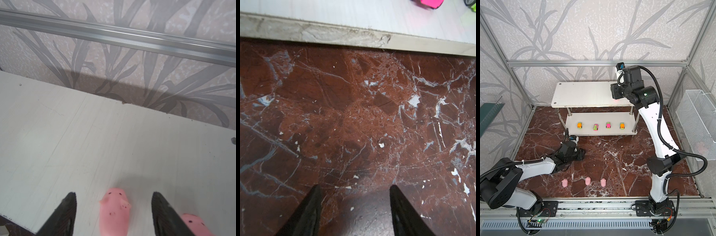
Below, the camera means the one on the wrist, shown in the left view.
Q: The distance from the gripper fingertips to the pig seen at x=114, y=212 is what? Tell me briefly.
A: The distance separating the pig seen at x=114, y=212 from the fingertips is 2.0 in.
